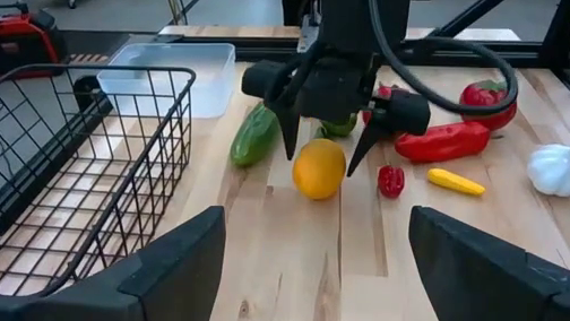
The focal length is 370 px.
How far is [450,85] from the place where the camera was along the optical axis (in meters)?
0.602

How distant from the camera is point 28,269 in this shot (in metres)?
0.359

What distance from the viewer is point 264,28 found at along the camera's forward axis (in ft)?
2.629

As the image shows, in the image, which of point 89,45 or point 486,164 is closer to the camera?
point 486,164

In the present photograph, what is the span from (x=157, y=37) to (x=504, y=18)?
10.623 feet

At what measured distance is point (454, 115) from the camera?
534 millimetres

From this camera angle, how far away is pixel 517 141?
0.485 meters

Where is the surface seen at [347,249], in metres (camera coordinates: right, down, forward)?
(0.063, 0.088, 0.366)

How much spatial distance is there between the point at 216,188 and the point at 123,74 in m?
0.260

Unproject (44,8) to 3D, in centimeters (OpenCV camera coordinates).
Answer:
(-244.4, -154.7, 367.9)

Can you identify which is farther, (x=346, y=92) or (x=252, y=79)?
(x=252, y=79)

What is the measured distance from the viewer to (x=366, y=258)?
1.175 ft

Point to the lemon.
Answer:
(319, 168)

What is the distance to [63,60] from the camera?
8.678ft

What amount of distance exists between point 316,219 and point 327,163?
0.062 m

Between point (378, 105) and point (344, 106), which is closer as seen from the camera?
point (344, 106)

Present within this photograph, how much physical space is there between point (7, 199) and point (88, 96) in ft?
0.807

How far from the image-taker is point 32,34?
241.6 cm
